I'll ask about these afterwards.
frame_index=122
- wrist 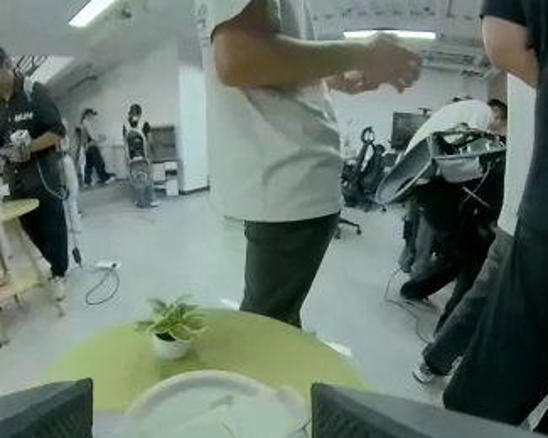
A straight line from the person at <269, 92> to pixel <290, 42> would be 0.09 m long.
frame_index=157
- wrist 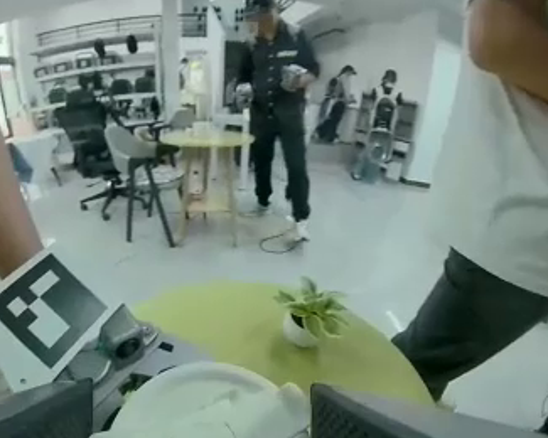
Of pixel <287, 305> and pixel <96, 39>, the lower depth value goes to pixel <287, 305>.
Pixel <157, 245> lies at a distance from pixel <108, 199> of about 0.85 m.
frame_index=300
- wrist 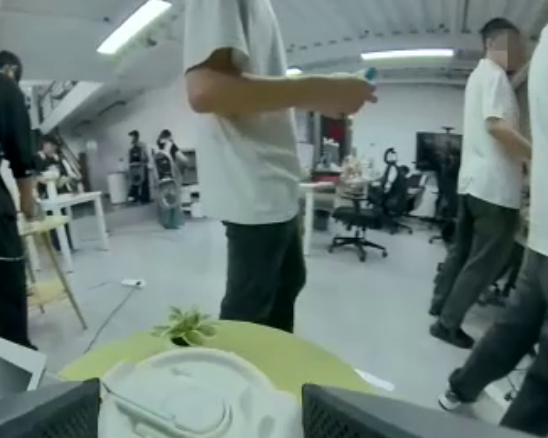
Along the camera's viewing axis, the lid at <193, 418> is 0.06 m out.
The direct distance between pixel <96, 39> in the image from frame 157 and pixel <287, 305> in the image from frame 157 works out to 3.99 m.
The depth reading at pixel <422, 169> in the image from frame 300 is 4.84 m.
